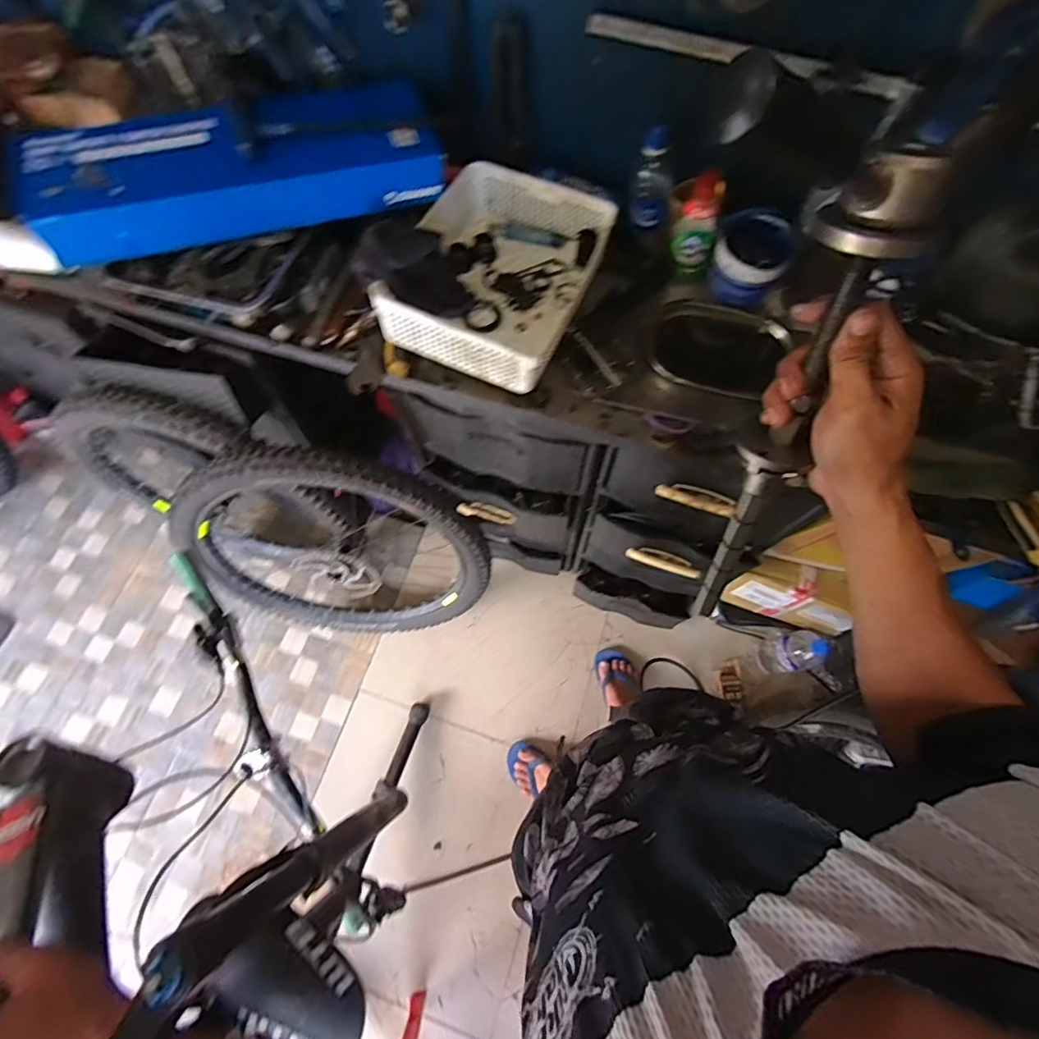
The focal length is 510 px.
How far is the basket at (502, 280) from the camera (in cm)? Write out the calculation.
Edge pixels: (525, 173), (445, 367)
Real span: about 31.0 cm
Apparent span = sqrt((525 - 445)^2 + (367 - 173)^2) = 210 px
Depth = focal length * real span / apparent span = 510 * 31.0 / 210 = 75.3 cm
